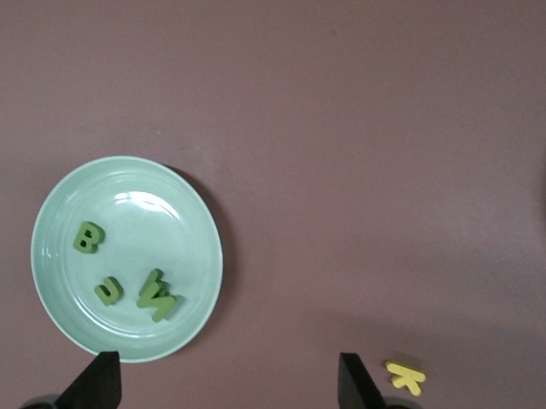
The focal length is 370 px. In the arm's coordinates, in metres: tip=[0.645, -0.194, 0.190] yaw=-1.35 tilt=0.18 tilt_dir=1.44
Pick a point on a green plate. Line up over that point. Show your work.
Green plate: pixel (157, 224)
Going straight down, the gripper lands at: (276, 292)
Gap right in the picture ≈ -0.115 m
Gap up in the picture ≈ 0.068 m
Picture right, in the arm's axes = (cos(yaw), sin(yaw)) = (cos(-1.35), sin(-1.35)) = (0.219, -0.976)
Picture up, in the arm's axes = (-sin(yaw), cos(yaw)) = (0.976, 0.219)
Move = gap right * picture right + gap up * picture up = -0.115 * (0.219, -0.976) + 0.068 * (0.976, 0.219) = (0.041, 0.127) m
Goal = tip + move = (0.645, -0.194) + (0.041, 0.127) = (0.686, -0.067) m
Distance to move = sqrt(0.041^2 + 0.127^2) = 0.133 m
Lined up to begin with (within 0.02 m)? 0.133 >= 0.02, so no
